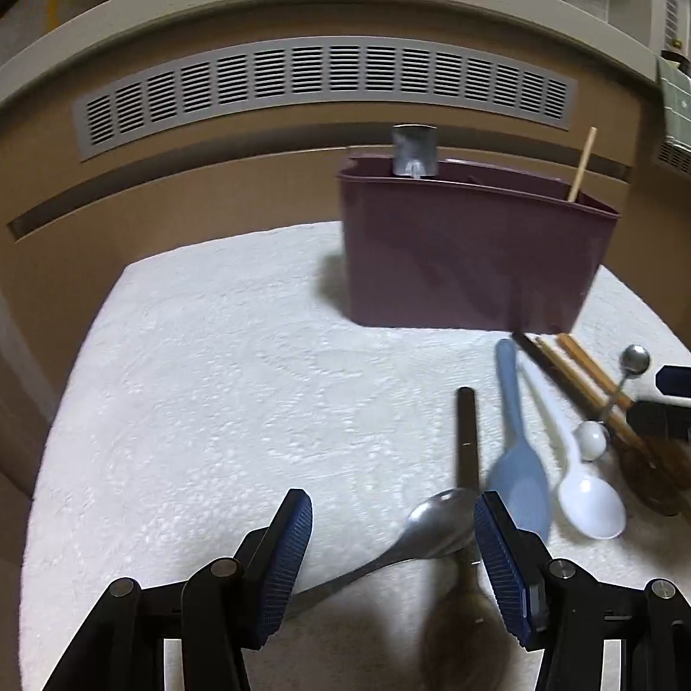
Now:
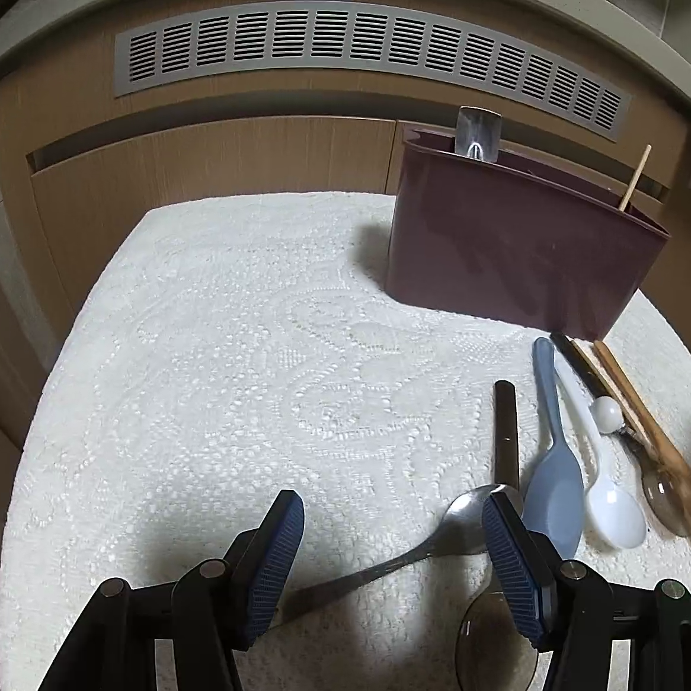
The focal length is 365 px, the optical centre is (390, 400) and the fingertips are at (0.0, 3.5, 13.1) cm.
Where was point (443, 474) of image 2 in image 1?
[405, 484]
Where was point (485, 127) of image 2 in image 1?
[420, 142]
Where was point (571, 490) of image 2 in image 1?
[533, 488]
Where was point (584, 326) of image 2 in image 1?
[548, 321]
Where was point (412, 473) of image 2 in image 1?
[375, 486]
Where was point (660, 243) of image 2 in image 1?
[612, 226]
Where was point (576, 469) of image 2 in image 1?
[537, 466]
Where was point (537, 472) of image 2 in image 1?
[498, 472]
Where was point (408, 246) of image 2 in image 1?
[360, 272]
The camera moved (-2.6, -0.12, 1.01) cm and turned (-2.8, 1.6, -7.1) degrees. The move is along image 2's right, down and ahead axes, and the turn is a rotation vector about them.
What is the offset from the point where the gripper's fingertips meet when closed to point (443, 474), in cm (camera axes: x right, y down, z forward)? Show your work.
In image 1: (405, 484)
Lens distortion: small
With the camera's turn undone = (405, 484) rotated by (2.8, -1.6, 7.1) degrees = (385, 466)
Disparity in x = 385 - 443 = -58 px
Pixels from centre = 385 - 390 = -5 px
Depth = (focal length × move right - pixels from centre × move ahead) / disparity = (365 × (-2.6) - (-5) × 1.01) / (-58) = (-949 - (-5.05)) / (-58) = -943.95 / (-58) = 16.3 cm
Right of the camera = (x - centre x) × depth / focal length = (443 - 390) × 16.3 / 365 = 2.4 cm
Down from the camera = (y - centre y) × depth / focal length = (474 - 400) × 16.3 / 365 = 3.3 cm
From the fingertips = (right, down, depth) - fingertips = (2.4, 3.3, 16.3) - (0.0, 3.5, 13.1) = (2.4, -0.2, 3.2) cm
Is that point where the fingertips would close? no
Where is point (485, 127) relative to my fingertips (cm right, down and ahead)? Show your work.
In image 1: (420, 142)
Lens distortion: too large to triangulate
Estimated depth ≈ 18.9 cm
Right of the camera ≈ 6.4 cm
Down from the camera ≈ -18.3 cm
From the fingertips = (right, down, depth) - fingertips = (6.4, -18.3, 18.9) - (0.0, 3.5, 13.1) = (6.4, -21.8, 5.8) cm
Is that point where the fingertips would close? no
